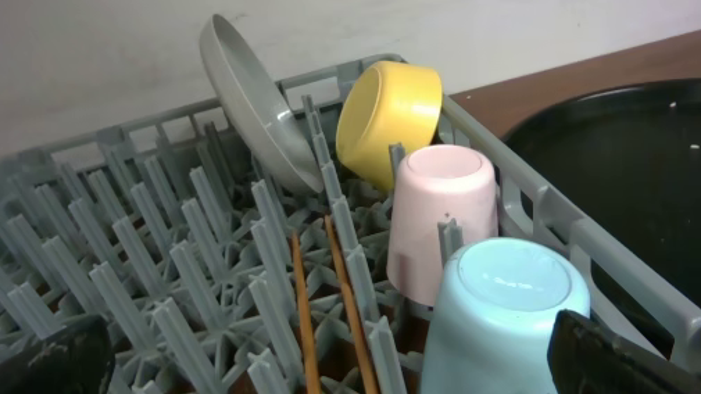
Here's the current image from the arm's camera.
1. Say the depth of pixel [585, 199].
38.1 cm
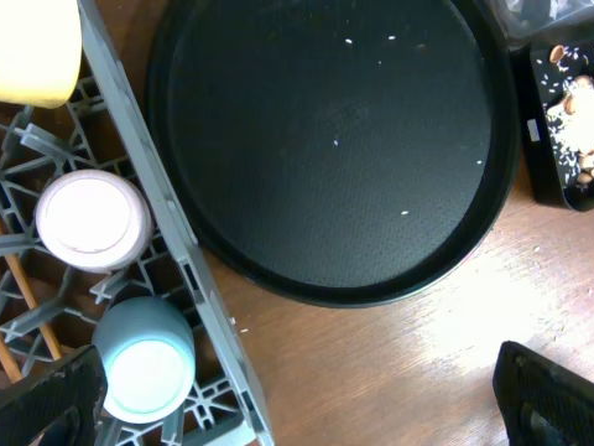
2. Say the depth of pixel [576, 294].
45.6 cm
